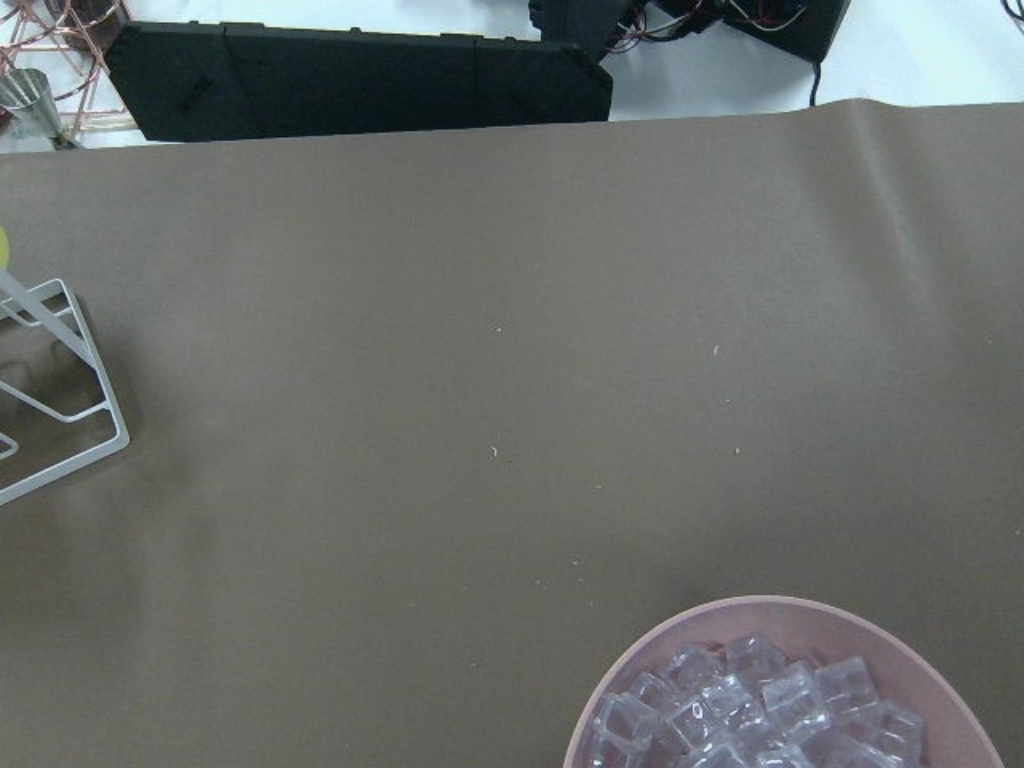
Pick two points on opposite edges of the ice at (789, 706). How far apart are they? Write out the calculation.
True size ≈ 2.7 cm
Opposite edges: (770, 718), (818, 689)
Size in pixels = sqrt((818 - 770)^2 + (718 - 689)^2) = 56 px
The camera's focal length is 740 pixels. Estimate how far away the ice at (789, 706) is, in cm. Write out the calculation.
Distance = focal length * true size / size in pixels = 740 * 2.7 / 56 = 35.7 cm
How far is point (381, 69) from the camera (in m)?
0.563
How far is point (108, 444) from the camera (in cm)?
45.8
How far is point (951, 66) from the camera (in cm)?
75.2
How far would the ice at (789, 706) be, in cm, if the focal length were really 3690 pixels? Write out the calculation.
Distance = focal length * true size / size in pixels = 3690 * 2.7 / 56 = 177.9 cm
